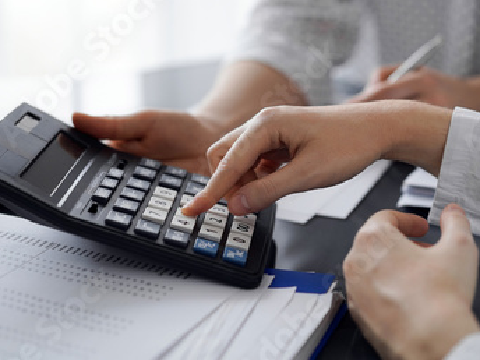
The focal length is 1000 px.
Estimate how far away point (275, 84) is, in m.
0.87
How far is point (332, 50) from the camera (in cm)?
94.8
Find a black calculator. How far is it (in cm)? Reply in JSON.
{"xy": [115, 198], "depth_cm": 58.3}
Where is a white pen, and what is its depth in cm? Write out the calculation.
Position in the image: (416, 59)
Opposite edges: (387, 81), (441, 38)
Size in the image = √((441 − 387)² + (81 − 38)²) = 69 px
True size ≈ 5.6 cm
Distance = focal length × true size ÷ size in the image = 1000 × 5.6 ÷ 69 = 81.2 cm
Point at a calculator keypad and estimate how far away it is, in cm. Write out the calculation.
Position in the image: (165, 215)
Opposite edges: (101, 180), (250, 246)
Size in the image = √((250 − 101)² + (246 − 180)²) = 163 px
True size ≈ 9.5 cm
Distance = focal length × true size ÷ size in the image = 1000 × 9.5 ÷ 163 = 58.3 cm
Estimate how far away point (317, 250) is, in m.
0.62
